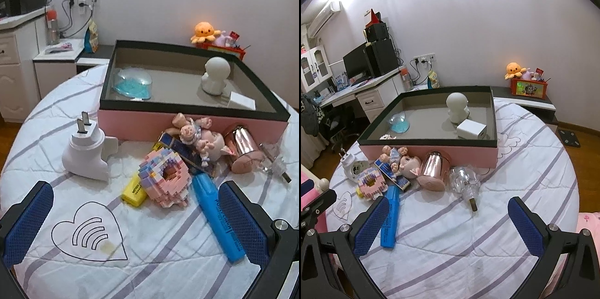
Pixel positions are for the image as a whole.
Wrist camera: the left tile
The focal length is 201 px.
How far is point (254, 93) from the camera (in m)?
0.338
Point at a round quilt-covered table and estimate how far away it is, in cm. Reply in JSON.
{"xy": [138, 285], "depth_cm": 12.7}
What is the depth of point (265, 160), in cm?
24.1
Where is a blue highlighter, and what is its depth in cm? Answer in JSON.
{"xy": [218, 219], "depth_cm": 16.7}
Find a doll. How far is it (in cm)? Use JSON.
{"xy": [196, 138], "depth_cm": 21.7}
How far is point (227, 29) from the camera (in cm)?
130.5
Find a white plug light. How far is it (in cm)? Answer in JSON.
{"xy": [87, 154], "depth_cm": 19.4}
